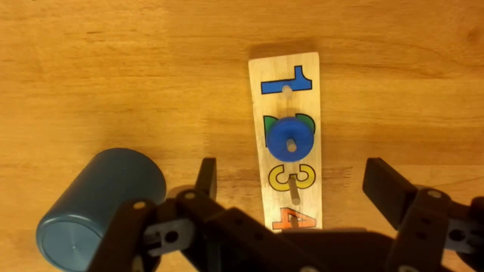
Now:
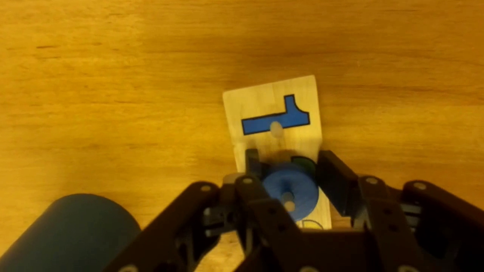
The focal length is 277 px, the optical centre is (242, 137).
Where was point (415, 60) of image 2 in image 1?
[373, 44]
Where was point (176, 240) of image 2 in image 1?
on the gripper
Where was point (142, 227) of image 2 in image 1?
[164, 175]
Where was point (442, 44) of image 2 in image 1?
[393, 31]
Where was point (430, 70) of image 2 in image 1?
[384, 51]
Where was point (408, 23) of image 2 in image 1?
[367, 16]
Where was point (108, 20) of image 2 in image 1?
[142, 12]
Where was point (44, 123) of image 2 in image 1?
[91, 92]
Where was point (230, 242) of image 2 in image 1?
[233, 187]
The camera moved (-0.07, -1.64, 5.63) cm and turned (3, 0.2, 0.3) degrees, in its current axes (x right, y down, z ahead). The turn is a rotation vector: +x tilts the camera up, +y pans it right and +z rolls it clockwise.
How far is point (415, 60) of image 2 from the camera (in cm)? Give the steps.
In image 1: (373, 44)
Lens distortion: small
Without the rotation = (373, 44) rotated by (-3, -0.2, -0.3) degrees = (369, 59)
Parallax in x = 369 - 415 = -46 px
Pixels from centre = 369 - 242 = 127 px
Depth = (focal length * move right - pixels from centre * move ahead) / parallax = (277 * (-0.07) - 127 * 5.63) / (-46) = (-19.39 - 715.01) / (-46) = -734.4 / (-46) = 16.0 cm
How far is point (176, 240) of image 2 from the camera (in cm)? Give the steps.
In image 1: it moves with the camera, so can't triangulate
Depth ~ 8.8 cm
